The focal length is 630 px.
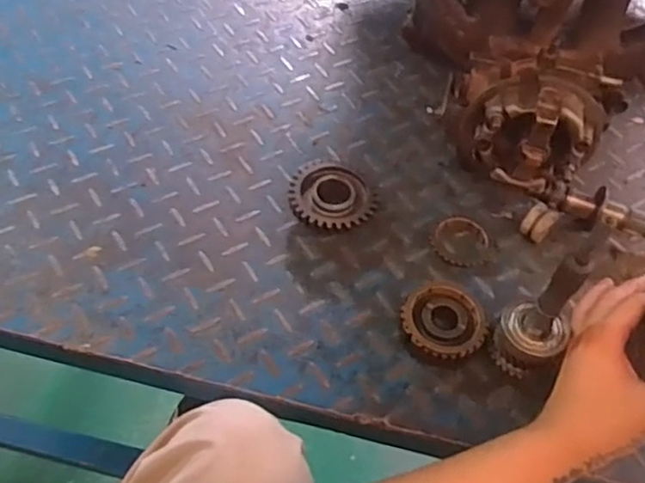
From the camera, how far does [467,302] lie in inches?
20.28

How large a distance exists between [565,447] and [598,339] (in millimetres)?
82

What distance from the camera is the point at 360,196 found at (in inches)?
22.32

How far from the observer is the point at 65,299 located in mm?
521

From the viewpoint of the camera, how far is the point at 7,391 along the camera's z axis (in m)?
1.248

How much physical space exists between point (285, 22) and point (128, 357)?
1.458 ft

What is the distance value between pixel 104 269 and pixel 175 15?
36.4cm

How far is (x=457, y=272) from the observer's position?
1.824 ft

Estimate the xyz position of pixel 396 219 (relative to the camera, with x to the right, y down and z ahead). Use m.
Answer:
(0.068, -0.020, 0.585)

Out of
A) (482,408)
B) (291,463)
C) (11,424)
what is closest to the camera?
(291,463)

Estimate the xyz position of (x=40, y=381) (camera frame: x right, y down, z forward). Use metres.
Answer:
(-0.551, 0.274, 1.231)

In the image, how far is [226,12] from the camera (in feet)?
2.498

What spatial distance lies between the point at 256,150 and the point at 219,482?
13.47 inches

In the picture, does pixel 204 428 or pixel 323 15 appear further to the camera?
pixel 323 15

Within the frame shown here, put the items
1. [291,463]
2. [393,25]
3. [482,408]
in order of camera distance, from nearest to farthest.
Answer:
[291,463] < [482,408] < [393,25]

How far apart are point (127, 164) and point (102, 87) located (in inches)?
4.92

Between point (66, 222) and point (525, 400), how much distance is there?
1.382ft

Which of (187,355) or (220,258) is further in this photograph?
(220,258)

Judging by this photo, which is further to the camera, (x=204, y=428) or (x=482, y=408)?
(x=482, y=408)

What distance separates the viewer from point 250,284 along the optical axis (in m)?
0.539

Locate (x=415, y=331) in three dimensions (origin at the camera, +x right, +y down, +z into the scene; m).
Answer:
(0.073, 0.070, 0.492)

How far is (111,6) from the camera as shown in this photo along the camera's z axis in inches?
29.68

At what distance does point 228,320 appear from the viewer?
0.519 m
